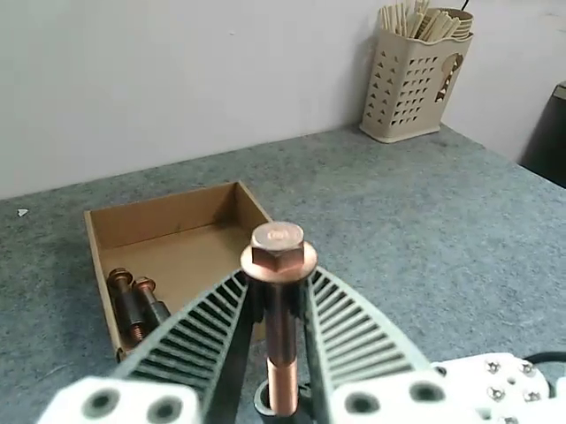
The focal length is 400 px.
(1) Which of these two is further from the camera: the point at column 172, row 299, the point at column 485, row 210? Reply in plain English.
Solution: The point at column 485, row 210 is more distant.
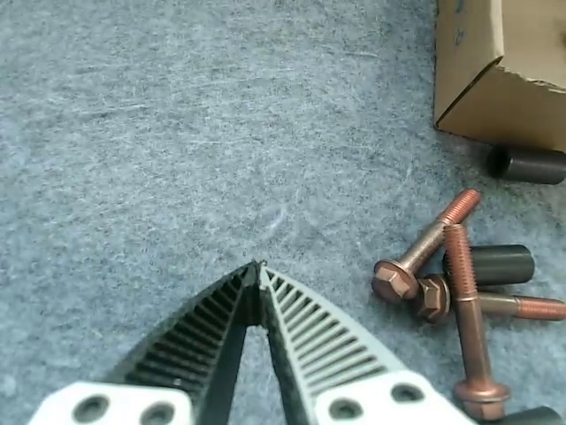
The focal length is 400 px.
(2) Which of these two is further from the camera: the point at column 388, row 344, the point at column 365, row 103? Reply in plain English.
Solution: The point at column 365, row 103 is more distant.
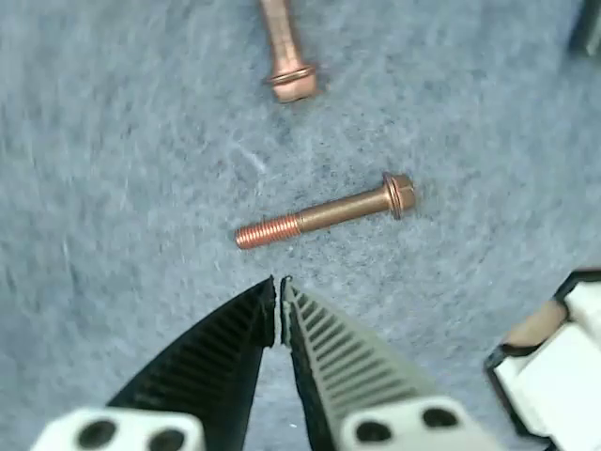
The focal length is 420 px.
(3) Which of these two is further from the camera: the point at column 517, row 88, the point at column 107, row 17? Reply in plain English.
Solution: The point at column 517, row 88 is more distant.
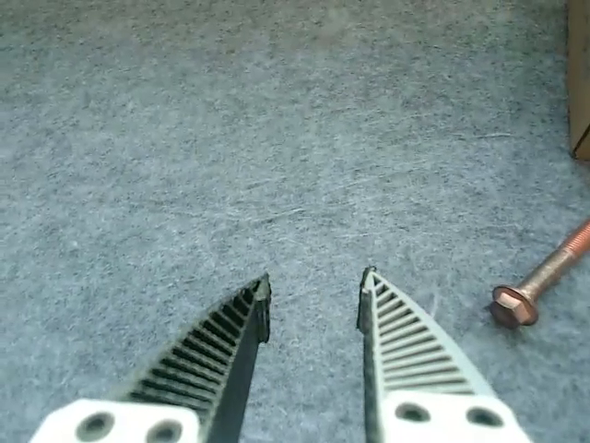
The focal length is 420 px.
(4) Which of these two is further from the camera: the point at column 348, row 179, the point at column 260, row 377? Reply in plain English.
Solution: The point at column 348, row 179 is more distant.
